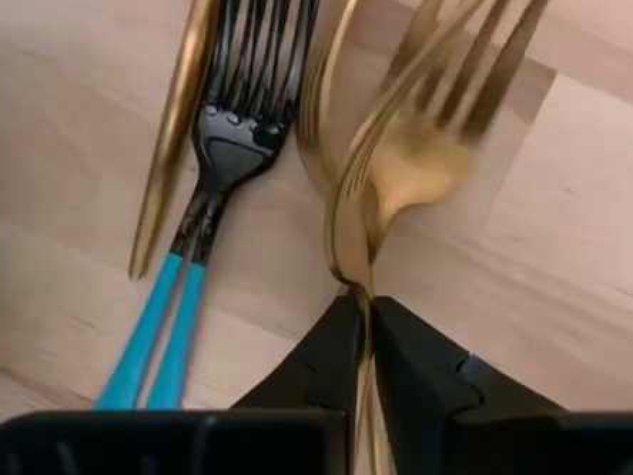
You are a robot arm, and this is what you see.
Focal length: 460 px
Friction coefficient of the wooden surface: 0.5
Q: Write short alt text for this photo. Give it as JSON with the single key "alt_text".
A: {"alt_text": "A dark gripper holding gold cutlery over a light wooden surface, next to black forks with blue handles"}
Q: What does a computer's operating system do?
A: It manages the computer's hardware and lets other programs run on it.
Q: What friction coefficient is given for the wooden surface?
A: The wooden surface's friction coefficient is given as 0.5.
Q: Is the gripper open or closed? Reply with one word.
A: Closed
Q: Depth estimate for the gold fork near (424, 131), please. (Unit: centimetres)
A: 11.3 centimetres.
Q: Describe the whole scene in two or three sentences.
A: Several pieces of cutlery lie on or just above a pale wooden surface, seen from above. Some are gold forks, and beside them are black forks with bright blue handles. Dark gripper fingers at the bottom of the view are pinching gold cutlery.
